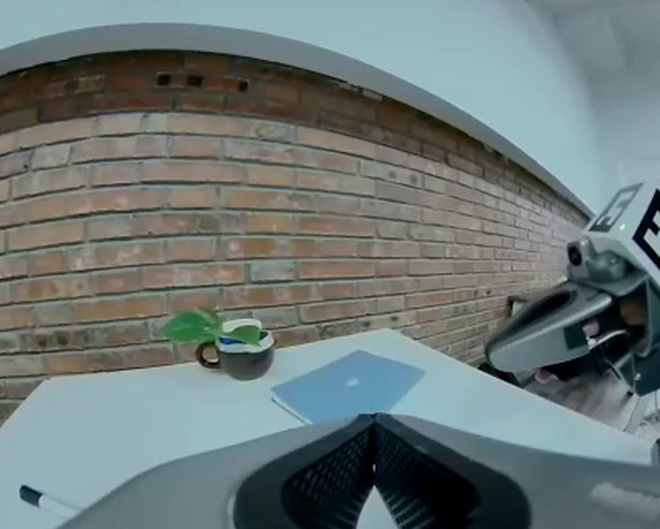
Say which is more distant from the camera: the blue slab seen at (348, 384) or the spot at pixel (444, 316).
the spot at pixel (444, 316)
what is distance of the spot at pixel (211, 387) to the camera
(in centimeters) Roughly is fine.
~36 cm
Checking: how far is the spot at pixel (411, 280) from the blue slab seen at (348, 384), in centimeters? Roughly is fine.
~52 cm
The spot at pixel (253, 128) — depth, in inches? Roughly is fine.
~23 in
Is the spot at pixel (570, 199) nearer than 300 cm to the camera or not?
yep
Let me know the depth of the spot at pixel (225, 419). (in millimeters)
~282 mm
